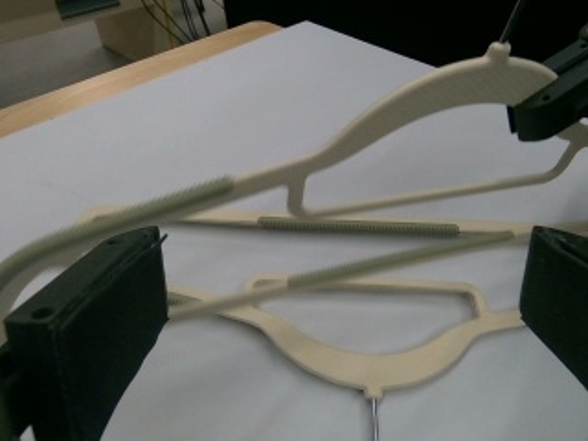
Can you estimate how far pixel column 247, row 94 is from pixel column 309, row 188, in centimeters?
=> About 17.0 cm.
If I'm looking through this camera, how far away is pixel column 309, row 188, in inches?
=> 13.4 in, roughly.
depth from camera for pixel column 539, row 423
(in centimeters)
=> Depth: 21.1 cm.
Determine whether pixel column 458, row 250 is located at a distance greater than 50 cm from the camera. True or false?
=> false
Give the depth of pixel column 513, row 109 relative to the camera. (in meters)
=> Roughly 0.172 m.
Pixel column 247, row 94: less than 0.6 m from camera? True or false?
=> true
